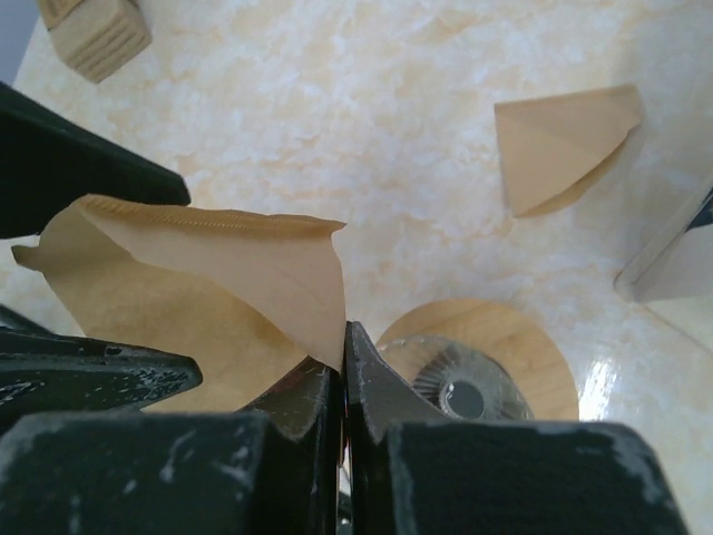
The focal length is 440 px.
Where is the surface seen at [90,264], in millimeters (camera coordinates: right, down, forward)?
(-89, -2, 145)

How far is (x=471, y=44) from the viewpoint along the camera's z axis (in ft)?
1.36

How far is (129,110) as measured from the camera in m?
0.53

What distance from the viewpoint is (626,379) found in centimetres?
34.7

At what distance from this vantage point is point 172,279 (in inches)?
5.89

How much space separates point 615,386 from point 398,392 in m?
0.34

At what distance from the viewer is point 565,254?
37.1 cm

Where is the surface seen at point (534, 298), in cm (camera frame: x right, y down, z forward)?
(15.3, 2.3, 37.4)

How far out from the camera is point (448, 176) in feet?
1.34

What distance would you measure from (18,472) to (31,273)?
64.5cm

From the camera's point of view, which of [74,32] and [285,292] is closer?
[285,292]

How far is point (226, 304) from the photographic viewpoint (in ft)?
0.51

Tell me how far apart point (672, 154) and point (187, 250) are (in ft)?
1.30

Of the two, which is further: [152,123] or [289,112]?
[152,123]

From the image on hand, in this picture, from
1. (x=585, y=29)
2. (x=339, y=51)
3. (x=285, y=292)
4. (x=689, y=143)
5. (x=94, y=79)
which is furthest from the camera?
(x=94, y=79)

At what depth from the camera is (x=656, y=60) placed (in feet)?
1.21

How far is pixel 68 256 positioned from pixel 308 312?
8.3cm

